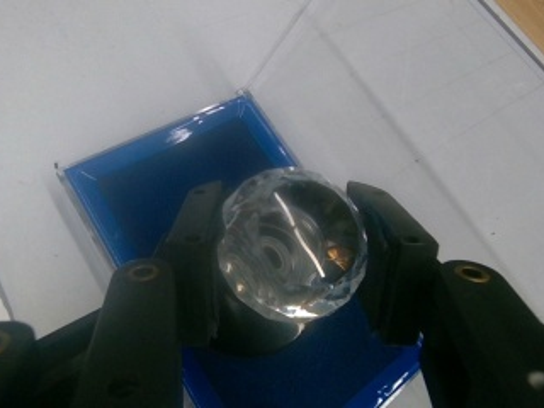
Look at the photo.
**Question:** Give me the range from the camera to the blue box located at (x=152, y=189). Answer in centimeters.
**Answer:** I'd say 14 centimeters.

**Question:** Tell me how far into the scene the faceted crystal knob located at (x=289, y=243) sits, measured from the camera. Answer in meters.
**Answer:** Depth: 0.09 meters.

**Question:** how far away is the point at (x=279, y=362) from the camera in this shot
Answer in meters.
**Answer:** It's about 0.13 meters away.

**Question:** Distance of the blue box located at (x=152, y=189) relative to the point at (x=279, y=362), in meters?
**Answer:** My estimate is 0.08 meters.

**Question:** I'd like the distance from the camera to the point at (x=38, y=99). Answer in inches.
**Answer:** Looks like 6 inches.

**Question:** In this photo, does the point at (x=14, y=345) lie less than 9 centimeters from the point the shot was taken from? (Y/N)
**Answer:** Y

